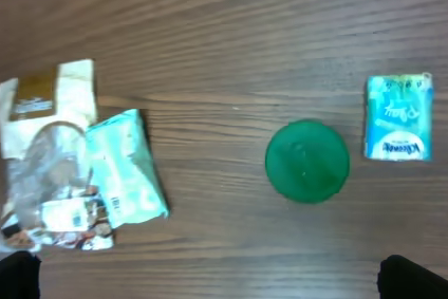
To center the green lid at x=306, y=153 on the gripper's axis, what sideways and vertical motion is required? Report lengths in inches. Right 2.6 in; down 1.7 in
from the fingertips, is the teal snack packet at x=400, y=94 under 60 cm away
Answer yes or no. Yes
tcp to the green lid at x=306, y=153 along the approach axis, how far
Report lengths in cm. ~16.5 cm
